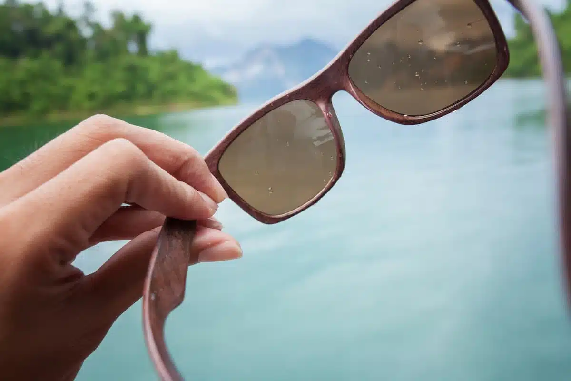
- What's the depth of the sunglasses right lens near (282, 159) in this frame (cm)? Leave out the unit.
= 25.0
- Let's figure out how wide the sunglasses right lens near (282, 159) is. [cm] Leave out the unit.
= 4.8
